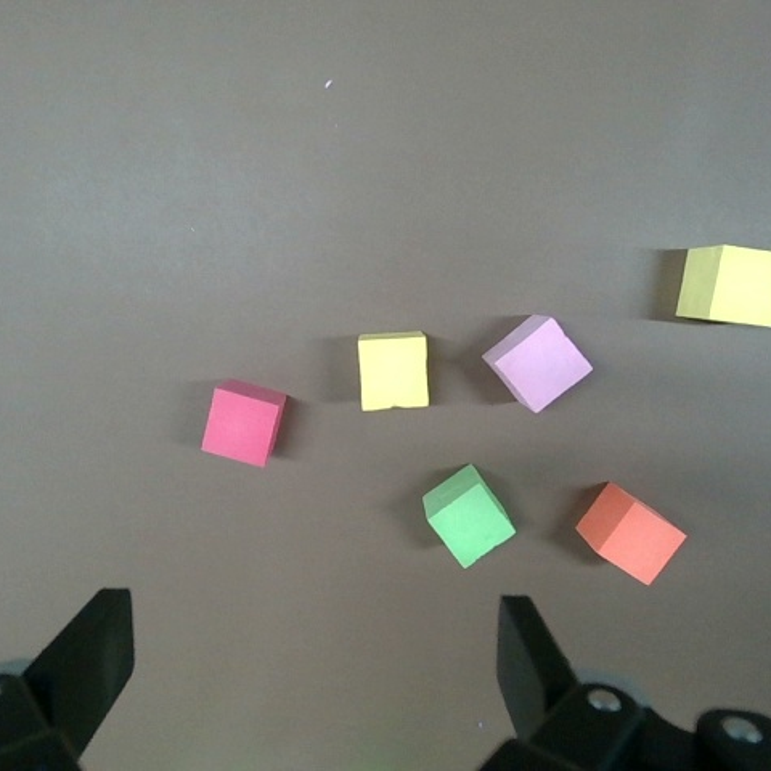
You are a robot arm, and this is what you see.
<question>how far should the hand go to the side and up or down to be in front of the yellow block at (394, 370)
I need it in cm. Just the number. Positive means right and down.</question>
<answer>+4.4, -4.8</answer>
<question>How far should the hand move laterally to line up with the purple block at (537, 362) (cm)? Just the number. Count right as positive.</question>
<answer>+16.8</answer>
<question>Quick one: is the green block at (466, 514) leftward of the tool tip? Reply YES or NO.</question>
<answer>NO</answer>
<question>What distance along the pointing axis separates the jaws from the purple block at (537, 362) (cm)? Just the number.</question>
<answer>38.4</answer>
<question>what sideways move puts the gripper in line with the pink block at (244, 416) (cm)? Just the number. Count right as positive.</question>
<answer>-8.8</answer>
